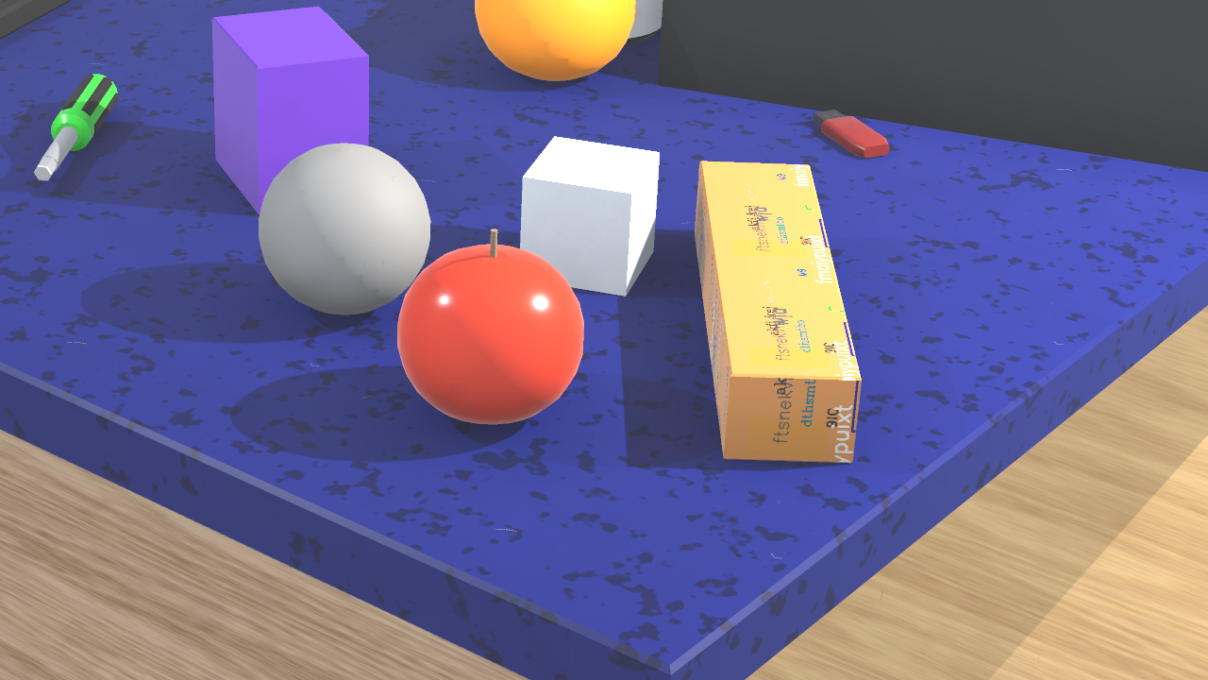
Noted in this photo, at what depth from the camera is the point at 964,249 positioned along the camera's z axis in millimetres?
1059

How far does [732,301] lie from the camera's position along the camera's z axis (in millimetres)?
924

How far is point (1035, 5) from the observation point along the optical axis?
113.9 cm

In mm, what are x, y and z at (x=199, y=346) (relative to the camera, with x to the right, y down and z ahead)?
(-154, 2, 947)

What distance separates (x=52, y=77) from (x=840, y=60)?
37.5 cm

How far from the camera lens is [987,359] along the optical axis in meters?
0.969

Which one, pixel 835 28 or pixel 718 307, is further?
pixel 835 28

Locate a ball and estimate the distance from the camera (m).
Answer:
(344, 229), 0.935 m

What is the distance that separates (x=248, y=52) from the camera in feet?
3.405

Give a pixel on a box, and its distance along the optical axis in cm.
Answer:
(774, 315), 91.6 cm

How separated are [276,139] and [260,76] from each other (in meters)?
0.030

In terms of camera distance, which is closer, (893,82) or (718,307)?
(718,307)

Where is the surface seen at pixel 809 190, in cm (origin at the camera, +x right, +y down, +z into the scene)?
(8.4, -6.1, 102.0)

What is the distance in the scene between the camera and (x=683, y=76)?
120.7 centimetres

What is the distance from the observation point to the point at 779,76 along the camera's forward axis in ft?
3.910

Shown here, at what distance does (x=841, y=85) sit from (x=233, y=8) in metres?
0.322

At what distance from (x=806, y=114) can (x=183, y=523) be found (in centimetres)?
149.8

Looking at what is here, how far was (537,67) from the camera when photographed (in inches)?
46.66

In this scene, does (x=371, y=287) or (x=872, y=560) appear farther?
(x=371, y=287)
